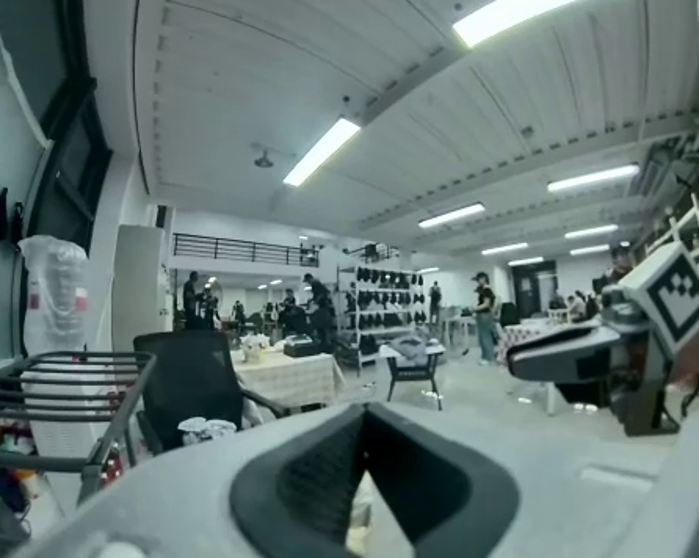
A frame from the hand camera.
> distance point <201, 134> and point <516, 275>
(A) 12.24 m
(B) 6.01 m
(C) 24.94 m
B
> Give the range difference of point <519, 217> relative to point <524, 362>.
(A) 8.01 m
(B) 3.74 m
B
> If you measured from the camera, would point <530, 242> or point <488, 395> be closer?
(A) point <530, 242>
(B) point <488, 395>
B
